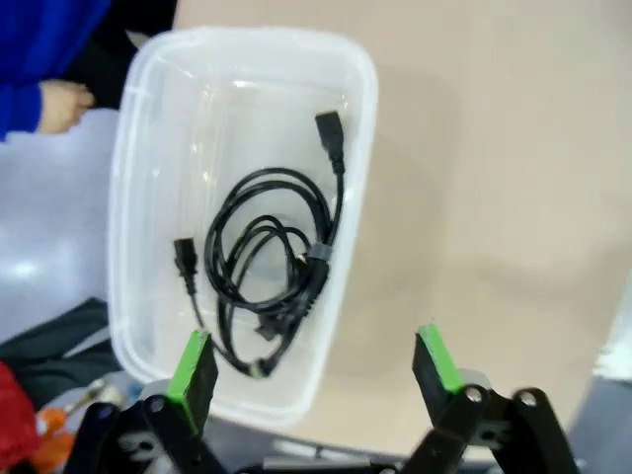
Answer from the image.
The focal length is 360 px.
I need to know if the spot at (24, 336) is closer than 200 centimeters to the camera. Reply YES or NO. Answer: YES
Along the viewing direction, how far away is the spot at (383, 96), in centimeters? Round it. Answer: 34 centimeters
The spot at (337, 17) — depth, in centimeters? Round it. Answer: 33 centimeters
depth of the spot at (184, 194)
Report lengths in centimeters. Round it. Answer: 37 centimeters
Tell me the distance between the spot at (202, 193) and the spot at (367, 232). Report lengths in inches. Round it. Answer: 7 inches
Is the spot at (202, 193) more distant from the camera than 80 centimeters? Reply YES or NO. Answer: NO
